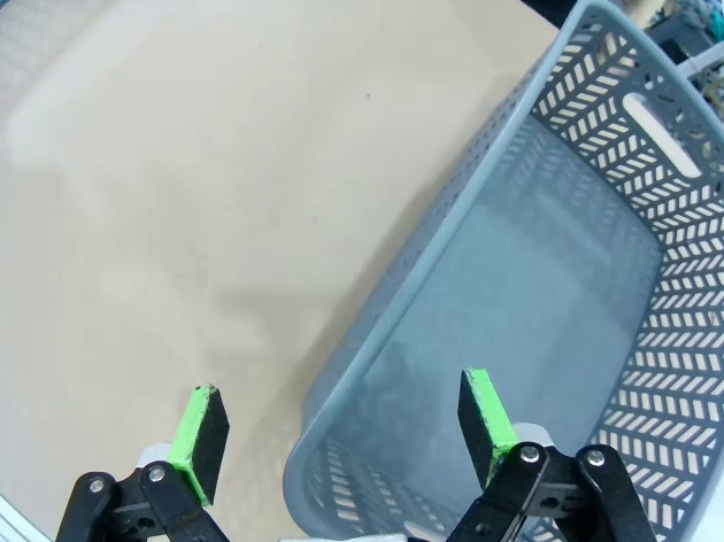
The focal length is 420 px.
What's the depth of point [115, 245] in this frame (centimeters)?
23.0 centimeters.
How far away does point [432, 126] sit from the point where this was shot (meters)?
0.283 meters.
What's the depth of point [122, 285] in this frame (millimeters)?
228 millimeters.
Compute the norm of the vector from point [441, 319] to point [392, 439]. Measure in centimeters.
8.1 centimeters.
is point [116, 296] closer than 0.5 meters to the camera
Yes.
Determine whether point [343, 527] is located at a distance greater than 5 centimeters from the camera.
Yes.
